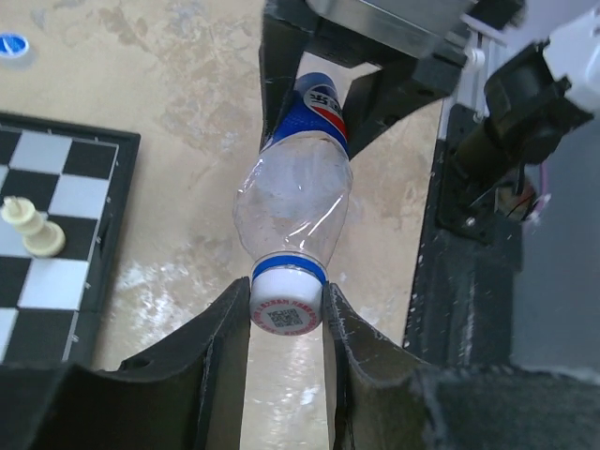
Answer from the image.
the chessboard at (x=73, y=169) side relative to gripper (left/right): Left
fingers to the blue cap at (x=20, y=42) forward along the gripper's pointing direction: 276 mm
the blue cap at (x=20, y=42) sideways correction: 257 mm to the left
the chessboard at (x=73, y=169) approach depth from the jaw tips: 153 mm
